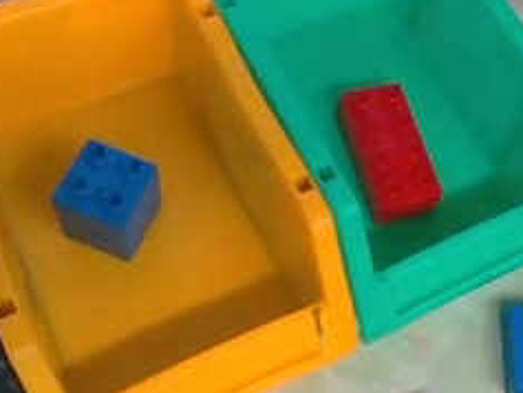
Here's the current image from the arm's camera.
If this photo were rotated 90 degrees counterclockwise, would the orange bin located at (182, 376) end up nearer the top or bottom?

bottom

If I tell a helper to swap the red lego located at (387, 151) with the blue lego located at (107, 195), in which direction would they carry the red lego located at (387, 151) across the image, right or left?

left

If the photo were rotated a quarter turn clockwise, would the green bin located at (513, 219) end up nearer the top or bottom?

bottom

Would turning the camera left reduce the error in centring the orange bin located at (182, 376)?

yes

